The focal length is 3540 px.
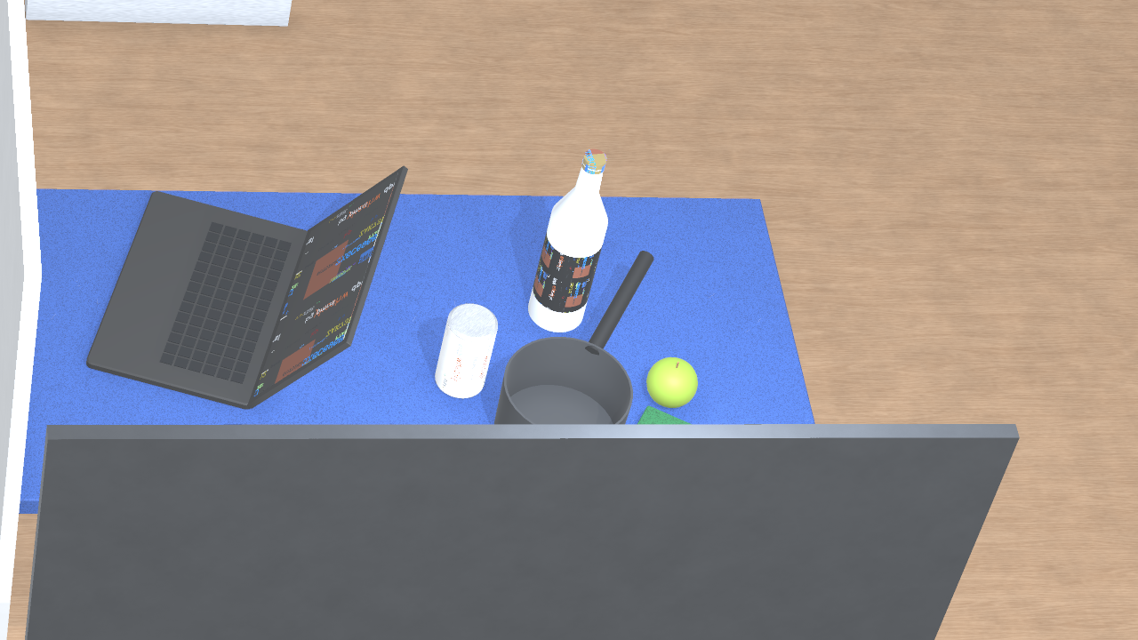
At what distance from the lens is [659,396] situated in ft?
15.344

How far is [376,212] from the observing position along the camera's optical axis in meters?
4.641

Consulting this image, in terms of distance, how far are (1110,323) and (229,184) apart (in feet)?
4.931

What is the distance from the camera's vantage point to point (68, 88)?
5.935 metres

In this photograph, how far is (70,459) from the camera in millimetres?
3792

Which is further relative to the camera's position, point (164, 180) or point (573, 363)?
point (164, 180)

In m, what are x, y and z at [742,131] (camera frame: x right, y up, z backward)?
(0.302, 0.328, -6.151)

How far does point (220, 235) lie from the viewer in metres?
4.761

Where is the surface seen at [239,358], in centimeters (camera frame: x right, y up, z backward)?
(-43.0, -5.0, -462.1)

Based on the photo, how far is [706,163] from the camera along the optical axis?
19.958 feet

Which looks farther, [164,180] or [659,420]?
[164,180]

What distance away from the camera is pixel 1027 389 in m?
5.861

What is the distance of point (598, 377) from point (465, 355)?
0.190 m

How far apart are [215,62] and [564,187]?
0.635 metres

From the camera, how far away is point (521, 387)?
4.676m

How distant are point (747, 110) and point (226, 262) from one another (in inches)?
65.89
